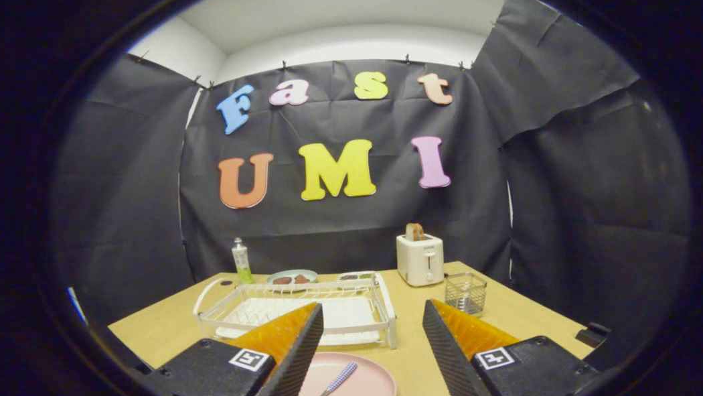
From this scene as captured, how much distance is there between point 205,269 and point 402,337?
3.629 ft

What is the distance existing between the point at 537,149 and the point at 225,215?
4.973 ft

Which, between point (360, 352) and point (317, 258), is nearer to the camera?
point (360, 352)

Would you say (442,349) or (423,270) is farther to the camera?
(423,270)

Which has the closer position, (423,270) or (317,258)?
(423,270)

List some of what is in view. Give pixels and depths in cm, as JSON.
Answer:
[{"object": "white dish rack", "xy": [349, 311], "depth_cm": 47.2}]

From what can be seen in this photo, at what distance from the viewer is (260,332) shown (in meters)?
0.09

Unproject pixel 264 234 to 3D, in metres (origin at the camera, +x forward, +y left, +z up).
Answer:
(0.961, 0.422, -0.187)

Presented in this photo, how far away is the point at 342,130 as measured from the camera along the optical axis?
1.03 meters

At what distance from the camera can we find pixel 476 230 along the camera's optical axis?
92.7 centimetres

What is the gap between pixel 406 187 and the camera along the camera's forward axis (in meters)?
0.98

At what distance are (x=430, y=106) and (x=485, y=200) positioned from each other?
66.6 centimetres

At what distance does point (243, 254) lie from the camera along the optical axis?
0.72m

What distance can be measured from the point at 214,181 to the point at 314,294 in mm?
869

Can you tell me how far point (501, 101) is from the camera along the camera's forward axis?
2.688ft

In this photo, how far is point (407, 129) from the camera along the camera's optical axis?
40.81 inches

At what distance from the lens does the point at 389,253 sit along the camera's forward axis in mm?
935

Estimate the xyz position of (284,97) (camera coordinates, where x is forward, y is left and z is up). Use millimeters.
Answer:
(1064, 396, 664)
